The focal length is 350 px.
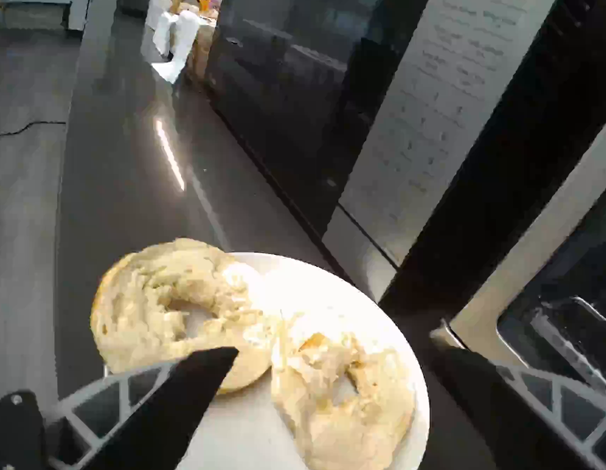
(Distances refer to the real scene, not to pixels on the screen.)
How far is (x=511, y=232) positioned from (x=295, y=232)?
0.205 metres

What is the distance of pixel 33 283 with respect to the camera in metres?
1.186

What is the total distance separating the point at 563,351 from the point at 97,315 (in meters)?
0.233

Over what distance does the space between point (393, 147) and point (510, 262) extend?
11.2 centimetres

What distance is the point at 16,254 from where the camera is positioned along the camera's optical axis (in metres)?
1.263

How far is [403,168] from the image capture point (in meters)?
0.230

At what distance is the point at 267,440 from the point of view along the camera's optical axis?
0.517ft

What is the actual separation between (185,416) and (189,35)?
2.164 ft

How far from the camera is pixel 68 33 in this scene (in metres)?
3.941

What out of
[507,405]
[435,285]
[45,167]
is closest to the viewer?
[507,405]

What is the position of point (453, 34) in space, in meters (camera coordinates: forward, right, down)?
(0.194, 0.089, -0.123)

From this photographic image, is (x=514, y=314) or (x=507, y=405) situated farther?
(x=514, y=314)

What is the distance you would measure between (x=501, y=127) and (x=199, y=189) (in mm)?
275

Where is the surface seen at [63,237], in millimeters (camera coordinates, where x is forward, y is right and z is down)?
(240, -172, 0)

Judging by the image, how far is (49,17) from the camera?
3.894 meters

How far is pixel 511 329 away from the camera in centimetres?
17.5

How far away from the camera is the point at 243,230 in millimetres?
317

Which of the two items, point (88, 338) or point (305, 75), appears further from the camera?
point (305, 75)

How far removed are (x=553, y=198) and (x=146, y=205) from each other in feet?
0.988

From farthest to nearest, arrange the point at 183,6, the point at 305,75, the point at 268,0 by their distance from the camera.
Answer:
1. the point at 183,6
2. the point at 268,0
3. the point at 305,75

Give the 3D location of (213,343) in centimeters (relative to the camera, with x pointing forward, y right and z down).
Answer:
(17.9, -4.8, 5.6)

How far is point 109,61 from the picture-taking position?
617mm

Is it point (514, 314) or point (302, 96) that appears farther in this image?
point (302, 96)
